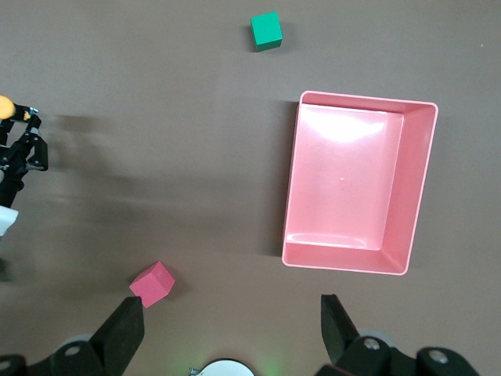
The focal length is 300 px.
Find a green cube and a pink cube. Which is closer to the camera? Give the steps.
Green cube: pixel (264, 25), depth ≈ 55.0 cm
Pink cube: pixel (153, 283), depth ≈ 62.7 cm
Comparison: 55.0 < 62.7
Closer: green cube
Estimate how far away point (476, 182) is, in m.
0.639
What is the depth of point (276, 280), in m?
0.689
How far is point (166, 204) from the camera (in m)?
0.663
